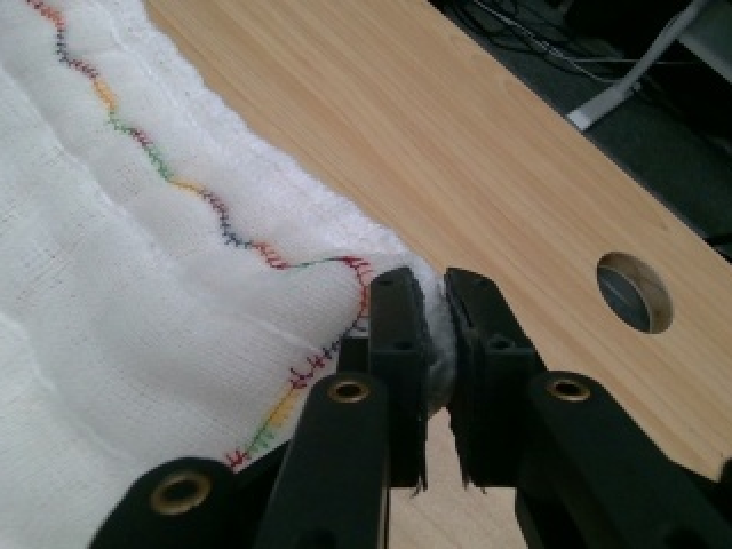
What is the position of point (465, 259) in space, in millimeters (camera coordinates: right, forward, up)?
(48, 237, 7)

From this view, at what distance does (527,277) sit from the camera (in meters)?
0.243

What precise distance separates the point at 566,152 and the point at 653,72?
1856 mm

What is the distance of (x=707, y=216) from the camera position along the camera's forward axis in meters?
1.541

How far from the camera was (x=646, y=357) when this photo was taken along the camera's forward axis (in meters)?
0.241

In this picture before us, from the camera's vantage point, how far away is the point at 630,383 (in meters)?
0.230

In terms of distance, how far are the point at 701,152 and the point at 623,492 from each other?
2.101 metres

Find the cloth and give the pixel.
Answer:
(76, 275)

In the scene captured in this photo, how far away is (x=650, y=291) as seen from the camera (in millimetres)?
280

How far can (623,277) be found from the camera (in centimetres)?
28.5

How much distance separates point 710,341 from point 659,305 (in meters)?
0.031

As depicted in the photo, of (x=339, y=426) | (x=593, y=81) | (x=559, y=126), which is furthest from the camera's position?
(x=593, y=81)

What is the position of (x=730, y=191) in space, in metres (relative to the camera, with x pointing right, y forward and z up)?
(1.270, 1.662, 0.291)

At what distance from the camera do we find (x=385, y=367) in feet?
0.247

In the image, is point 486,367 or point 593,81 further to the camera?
point 593,81

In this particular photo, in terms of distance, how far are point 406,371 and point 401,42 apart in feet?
0.930

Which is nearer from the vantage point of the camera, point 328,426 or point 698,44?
point 328,426

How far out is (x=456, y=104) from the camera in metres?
0.295
